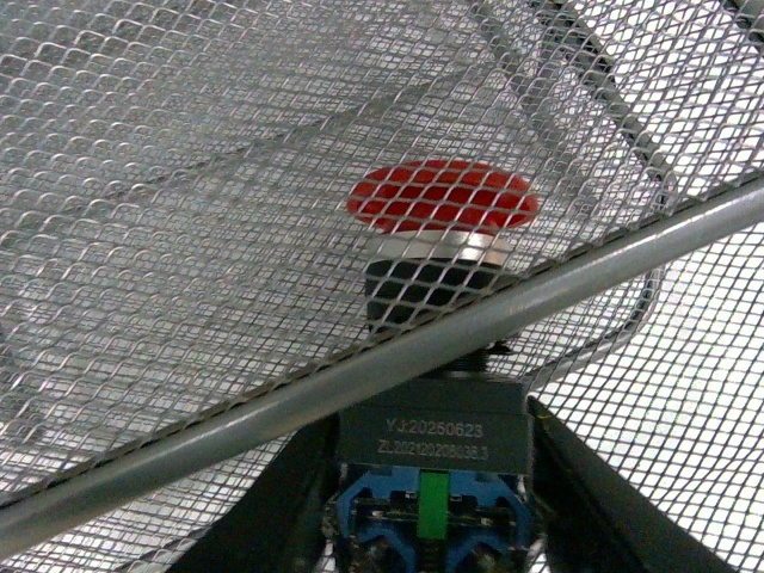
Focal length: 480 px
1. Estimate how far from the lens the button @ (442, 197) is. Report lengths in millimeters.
Roughly 87mm from the viewpoint.
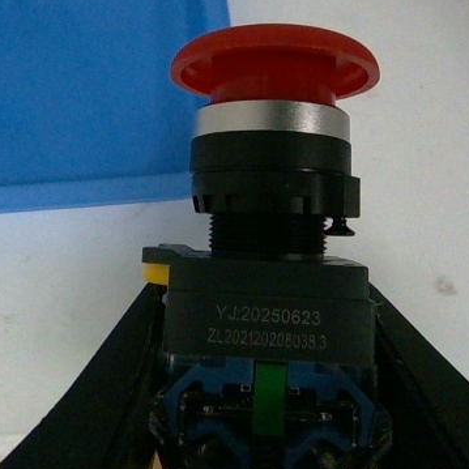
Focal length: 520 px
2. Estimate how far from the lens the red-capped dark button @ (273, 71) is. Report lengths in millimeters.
Roughly 83mm from the viewpoint.
